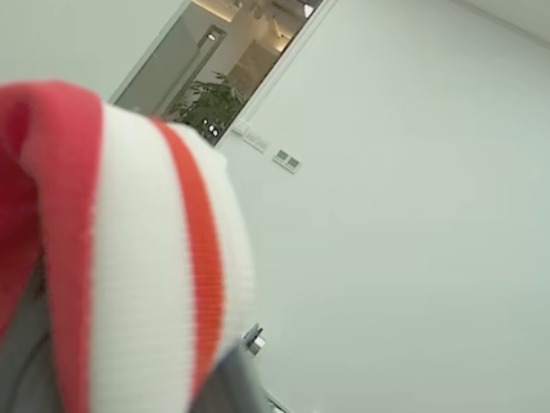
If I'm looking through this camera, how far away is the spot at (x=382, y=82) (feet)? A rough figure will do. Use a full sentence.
From where the picture was taken, the spot at (x=382, y=82) is about 11 feet away.
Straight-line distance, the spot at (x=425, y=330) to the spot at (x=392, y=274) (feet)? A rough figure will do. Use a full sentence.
The distance separating the spot at (x=425, y=330) and the spot at (x=392, y=274) is roughly 1 foot.
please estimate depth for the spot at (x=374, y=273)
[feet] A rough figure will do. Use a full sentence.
Along the camera's viewing axis, the spot at (x=374, y=273) is 10 feet out.
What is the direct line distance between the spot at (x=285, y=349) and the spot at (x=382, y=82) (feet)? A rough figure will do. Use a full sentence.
The 3D distance between the spot at (x=285, y=349) and the spot at (x=382, y=82) comes to 5 feet.
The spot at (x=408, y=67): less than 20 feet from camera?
yes
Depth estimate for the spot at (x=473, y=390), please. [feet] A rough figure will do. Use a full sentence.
Relative to the camera, the spot at (x=473, y=390) sits at a depth of 10 feet.
